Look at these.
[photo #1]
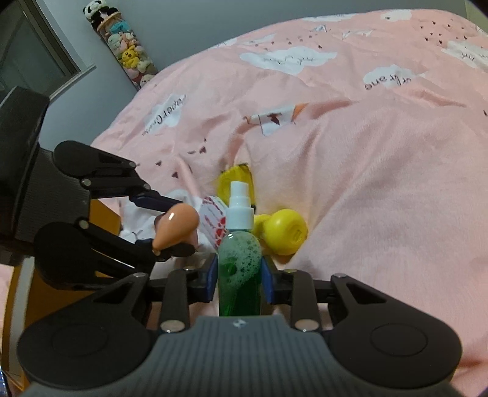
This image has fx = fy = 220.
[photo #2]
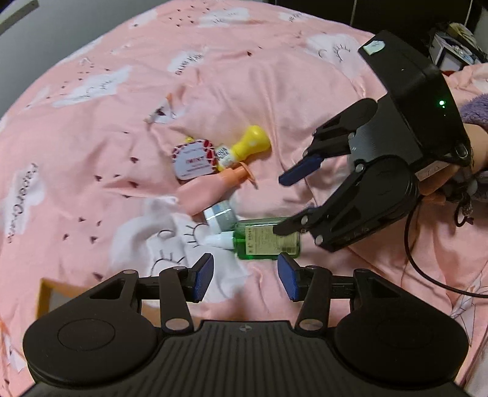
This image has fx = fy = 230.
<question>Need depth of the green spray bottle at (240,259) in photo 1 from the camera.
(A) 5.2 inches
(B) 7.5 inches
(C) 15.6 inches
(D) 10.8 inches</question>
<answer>A</answer>
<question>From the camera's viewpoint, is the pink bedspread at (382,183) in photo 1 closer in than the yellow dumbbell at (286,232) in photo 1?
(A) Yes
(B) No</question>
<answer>A</answer>
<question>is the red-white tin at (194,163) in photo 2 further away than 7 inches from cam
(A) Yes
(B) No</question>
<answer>A</answer>
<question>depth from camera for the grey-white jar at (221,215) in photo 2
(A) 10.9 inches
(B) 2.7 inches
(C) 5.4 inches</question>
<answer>A</answer>
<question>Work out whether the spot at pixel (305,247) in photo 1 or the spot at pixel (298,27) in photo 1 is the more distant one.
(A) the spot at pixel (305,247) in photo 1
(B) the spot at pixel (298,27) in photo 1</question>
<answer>B</answer>
